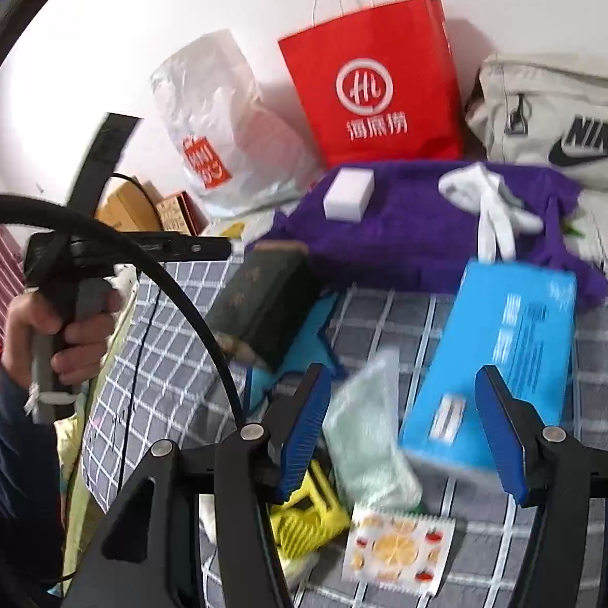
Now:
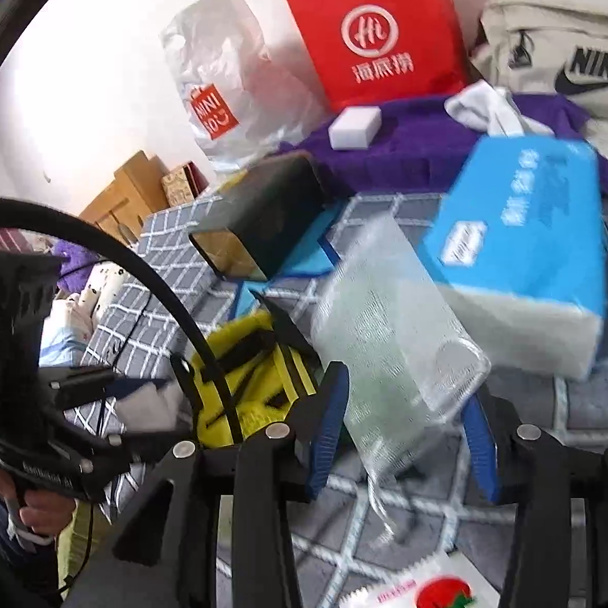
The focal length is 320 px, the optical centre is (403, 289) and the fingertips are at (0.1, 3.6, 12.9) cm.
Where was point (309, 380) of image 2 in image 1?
[332, 492]
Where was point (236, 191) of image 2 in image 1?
[238, 285]
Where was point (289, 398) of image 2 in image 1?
[313, 503]
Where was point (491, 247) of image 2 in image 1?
[466, 422]
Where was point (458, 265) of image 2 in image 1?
[440, 442]
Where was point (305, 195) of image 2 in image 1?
[303, 289]
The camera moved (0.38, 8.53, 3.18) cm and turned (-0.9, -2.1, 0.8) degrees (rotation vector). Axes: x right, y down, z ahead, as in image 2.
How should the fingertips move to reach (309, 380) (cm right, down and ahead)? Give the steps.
Same point in image 1: (332, 492)
Lens distortion: too large to triangulate
Depth by eye ≈ 15.4 cm
Right of the camera ≈ -4.8 cm
Down from the camera ≈ 4.6 cm
Offset = (right, down, depth) − fingertips = (-4.8, 4.6, 15.4) − (0.1, 3.6, 12.9) = (-4.9, 1.0, 2.5) cm
Between the fingers? no
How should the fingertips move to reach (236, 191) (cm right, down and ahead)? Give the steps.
Same point in image 1: (238, 285)
Lens distortion: too large to triangulate
Depth by eye ≈ 26.0 cm
Right of the camera ≈ -15.5 cm
Down from the camera ≈ -9.1 cm
Offset = (right, down, depth) − fingertips = (-15.5, -9.1, 26.0) − (0.1, 3.6, 12.9) = (-15.6, -12.7, 13.1) cm
Between the fingers? no
